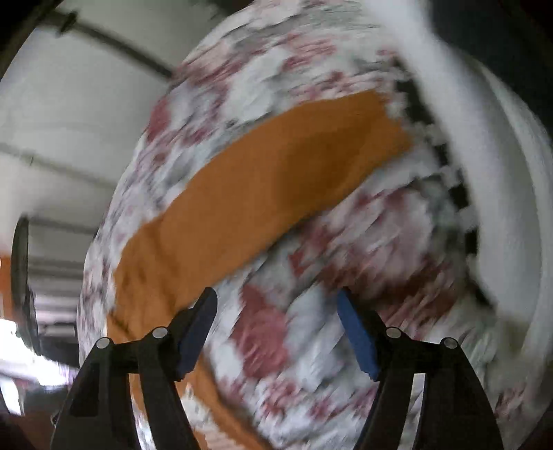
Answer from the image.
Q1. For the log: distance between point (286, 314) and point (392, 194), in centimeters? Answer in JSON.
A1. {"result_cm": 10.8}

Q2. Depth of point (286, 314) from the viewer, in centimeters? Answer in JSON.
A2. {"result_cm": 14.2}

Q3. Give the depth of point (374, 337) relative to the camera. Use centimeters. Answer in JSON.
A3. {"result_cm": 7.2}

